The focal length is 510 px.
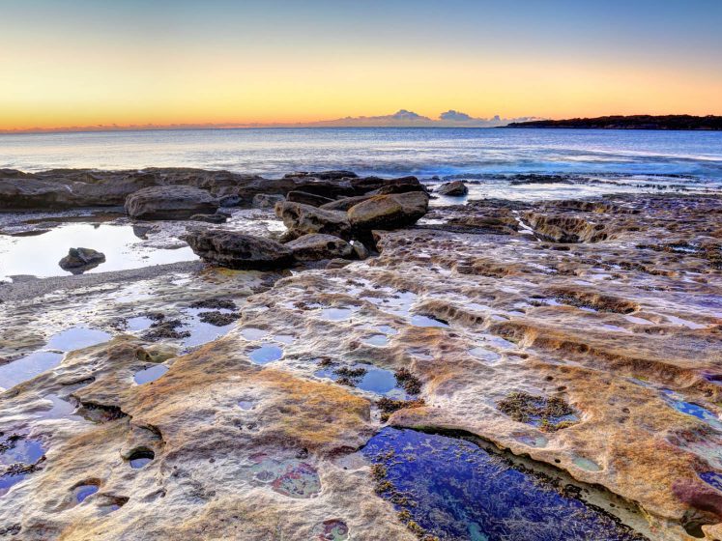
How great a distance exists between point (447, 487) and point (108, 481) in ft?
6.68

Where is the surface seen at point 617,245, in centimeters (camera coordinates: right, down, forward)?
(467, -45, 981)

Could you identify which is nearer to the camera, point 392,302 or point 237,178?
point 392,302

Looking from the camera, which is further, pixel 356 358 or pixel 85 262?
pixel 85 262

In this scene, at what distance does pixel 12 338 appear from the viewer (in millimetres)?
5316

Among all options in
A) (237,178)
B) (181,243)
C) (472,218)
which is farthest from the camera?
(237,178)

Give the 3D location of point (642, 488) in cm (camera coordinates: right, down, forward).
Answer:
(157, 122, 300)

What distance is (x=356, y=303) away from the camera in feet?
21.3

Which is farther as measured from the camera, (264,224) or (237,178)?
(237,178)

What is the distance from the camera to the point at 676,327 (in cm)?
544

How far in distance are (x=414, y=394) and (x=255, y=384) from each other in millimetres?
1306

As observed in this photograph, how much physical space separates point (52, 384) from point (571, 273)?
6868 mm

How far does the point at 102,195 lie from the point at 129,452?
53.3ft

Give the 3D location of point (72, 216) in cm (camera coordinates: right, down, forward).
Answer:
(-870, -162, 1477)

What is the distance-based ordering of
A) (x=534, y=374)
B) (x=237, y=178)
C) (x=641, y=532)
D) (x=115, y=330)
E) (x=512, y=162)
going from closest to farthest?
(x=641, y=532)
(x=534, y=374)
(x=115, y=330)
(x=237, y=178)
(x=512, y=162)

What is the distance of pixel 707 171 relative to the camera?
30707 millimetres

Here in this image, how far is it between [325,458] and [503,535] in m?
1.12

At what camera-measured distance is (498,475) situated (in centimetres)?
320

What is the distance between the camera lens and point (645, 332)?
532 centimetres

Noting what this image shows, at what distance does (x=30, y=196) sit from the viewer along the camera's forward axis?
633 inches

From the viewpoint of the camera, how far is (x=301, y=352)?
198 inches

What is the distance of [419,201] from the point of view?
12.7m

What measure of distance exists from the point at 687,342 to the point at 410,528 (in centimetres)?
373
